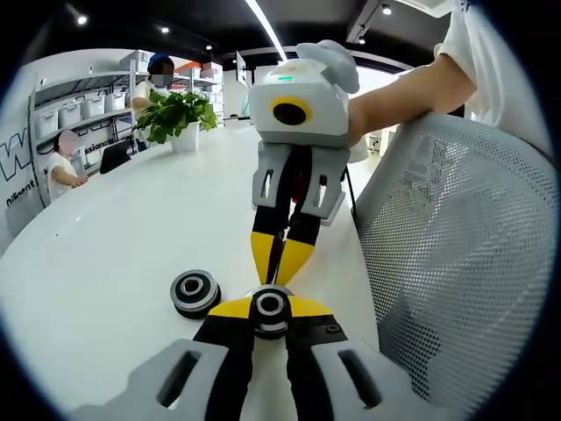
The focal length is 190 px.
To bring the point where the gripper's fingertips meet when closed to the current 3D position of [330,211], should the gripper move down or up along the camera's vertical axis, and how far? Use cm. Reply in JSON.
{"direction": "up", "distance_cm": 6.0}

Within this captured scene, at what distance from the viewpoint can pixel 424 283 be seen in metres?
0.114

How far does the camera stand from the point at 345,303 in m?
0.139

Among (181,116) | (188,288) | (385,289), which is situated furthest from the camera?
(181,116)

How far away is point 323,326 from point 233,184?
0.328 metres

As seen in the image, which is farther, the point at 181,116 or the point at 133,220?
the point at 181,116

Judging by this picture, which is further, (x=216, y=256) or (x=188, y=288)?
(x=216, y=256)

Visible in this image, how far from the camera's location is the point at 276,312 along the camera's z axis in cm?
11.5

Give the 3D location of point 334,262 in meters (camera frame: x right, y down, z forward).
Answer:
(0.060, 0.050, 0.181)

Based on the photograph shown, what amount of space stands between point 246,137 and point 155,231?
867 millimetres

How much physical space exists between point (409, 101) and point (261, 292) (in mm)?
284

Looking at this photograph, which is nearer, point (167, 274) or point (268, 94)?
point (268, 94)

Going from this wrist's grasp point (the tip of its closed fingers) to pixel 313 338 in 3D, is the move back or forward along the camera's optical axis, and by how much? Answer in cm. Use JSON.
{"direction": "back", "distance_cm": 5.0}

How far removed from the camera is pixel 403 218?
0.561ft

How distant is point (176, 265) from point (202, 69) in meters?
5.193

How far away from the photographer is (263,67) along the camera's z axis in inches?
173.06

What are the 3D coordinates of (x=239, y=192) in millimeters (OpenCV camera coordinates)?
(-67, -39, 327)

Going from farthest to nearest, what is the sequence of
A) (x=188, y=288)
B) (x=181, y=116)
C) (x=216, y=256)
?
(x=181, y=116) → (x=216, y=256) → (x=188, y=288)

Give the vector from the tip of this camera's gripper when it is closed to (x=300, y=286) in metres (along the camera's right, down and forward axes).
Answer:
(0.018, 0.007, 0.042)

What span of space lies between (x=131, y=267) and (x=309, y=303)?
201mm

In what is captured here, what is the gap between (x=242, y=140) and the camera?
0.857m

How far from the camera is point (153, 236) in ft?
0.706

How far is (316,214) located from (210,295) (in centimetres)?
10.2

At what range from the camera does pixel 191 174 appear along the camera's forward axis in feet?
1.407

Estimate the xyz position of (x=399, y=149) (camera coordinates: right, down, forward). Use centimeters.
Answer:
(17.2, -9.1, 20.8)

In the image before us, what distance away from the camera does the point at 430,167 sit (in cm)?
15.1

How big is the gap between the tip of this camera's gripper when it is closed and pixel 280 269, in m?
0.028
